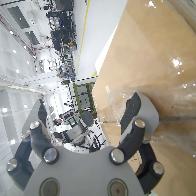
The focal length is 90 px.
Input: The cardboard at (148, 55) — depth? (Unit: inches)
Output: around 3.5 in
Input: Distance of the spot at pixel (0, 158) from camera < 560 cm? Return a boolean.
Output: true
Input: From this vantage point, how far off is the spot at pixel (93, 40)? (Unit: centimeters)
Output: around 233.7 cm
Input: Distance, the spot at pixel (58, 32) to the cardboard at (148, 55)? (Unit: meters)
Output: around 4.959 m
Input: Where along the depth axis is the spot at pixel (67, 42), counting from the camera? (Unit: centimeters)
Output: around 411.4 cm
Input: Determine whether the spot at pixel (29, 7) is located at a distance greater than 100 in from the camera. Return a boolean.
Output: true
